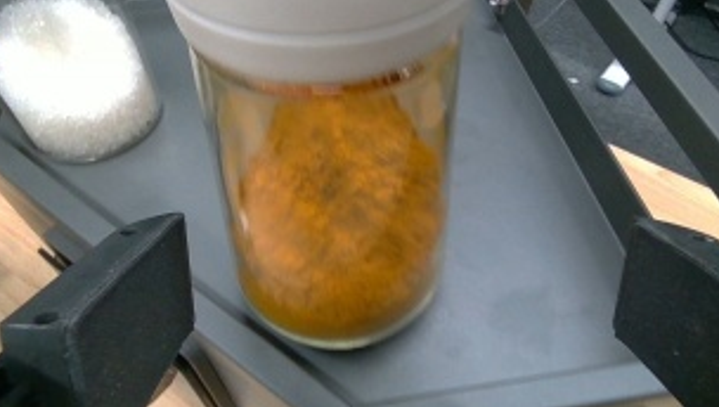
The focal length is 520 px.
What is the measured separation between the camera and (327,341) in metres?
0.15

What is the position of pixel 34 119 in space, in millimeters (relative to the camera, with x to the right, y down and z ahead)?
(-125, -32, 196)

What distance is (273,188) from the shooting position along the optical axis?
0.12m

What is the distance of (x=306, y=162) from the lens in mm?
115

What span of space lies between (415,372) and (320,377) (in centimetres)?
2.9

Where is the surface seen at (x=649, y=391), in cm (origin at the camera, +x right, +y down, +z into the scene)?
(7.6, 4.9, 13.4)

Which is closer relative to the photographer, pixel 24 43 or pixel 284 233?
pixel 284 233

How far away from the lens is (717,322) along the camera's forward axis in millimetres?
71

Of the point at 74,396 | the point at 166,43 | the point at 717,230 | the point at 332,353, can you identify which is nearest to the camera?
the point at 74,396

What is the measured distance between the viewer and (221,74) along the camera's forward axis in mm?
107

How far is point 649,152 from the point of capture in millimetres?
1266

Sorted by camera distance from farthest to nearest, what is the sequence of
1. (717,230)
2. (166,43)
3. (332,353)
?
(717,230)
(166,43)
(332,353)

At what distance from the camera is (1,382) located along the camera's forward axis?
0.197 ft

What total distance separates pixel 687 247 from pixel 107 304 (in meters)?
0.08

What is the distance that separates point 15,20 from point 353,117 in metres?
0.14

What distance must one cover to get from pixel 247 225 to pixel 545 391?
0.296ft

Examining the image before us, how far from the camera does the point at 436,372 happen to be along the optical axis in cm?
15.9

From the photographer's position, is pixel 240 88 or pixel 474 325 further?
pixel 474 325

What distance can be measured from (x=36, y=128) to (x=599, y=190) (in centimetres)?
22.5

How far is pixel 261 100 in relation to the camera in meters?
0.11

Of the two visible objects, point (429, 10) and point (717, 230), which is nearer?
point (429, 10)

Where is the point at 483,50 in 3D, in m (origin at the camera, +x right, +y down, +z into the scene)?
(0.066, -0.081, 0.272)

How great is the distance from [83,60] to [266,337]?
0.12 m
